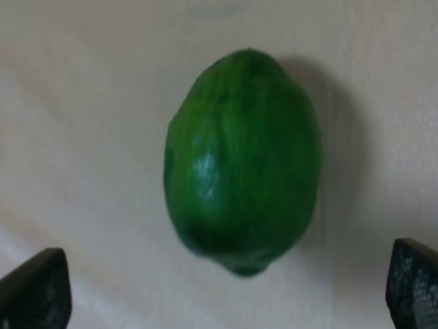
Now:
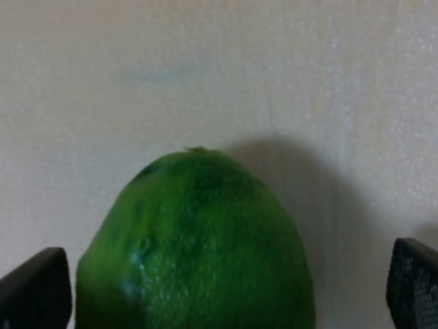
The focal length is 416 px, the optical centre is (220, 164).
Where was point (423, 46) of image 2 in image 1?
out of view
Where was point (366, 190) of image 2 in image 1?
[357, 95]
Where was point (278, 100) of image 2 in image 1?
[297, 30]
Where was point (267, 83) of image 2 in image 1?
[290, 18]
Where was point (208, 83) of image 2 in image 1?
[249, 18]
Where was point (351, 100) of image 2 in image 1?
[347, 30]
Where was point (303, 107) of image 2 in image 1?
[315, 35]
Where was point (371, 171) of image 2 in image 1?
[360, 80]
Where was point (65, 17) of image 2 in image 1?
out of view
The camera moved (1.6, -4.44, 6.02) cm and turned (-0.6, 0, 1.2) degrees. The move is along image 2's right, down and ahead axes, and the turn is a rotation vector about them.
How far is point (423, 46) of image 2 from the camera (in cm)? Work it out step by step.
In image 1: out of view, so can't triangulate
Depth by eye ≈ 12.7 cm
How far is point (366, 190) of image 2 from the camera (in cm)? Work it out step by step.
In image 1: (357, 95)
Lens distortion: small
Without the rotation = (357, 95) rotated by (0.6, 0, -1.2) degrees = (356, 88)
Shift in y = 88 − 190 = -102 px
Pixels from centre = 88 − 164 = -76 px
Depth = (focal length × move down − pixels from centre × move ahead) ÷ shift = (416 × (-4.44) − (-76) × 6.02) ÷ (-102) = (-1847.04 − (-457.52)) ÷ (-102) = -1389.52 ÷ (-102) = 13.6 cm
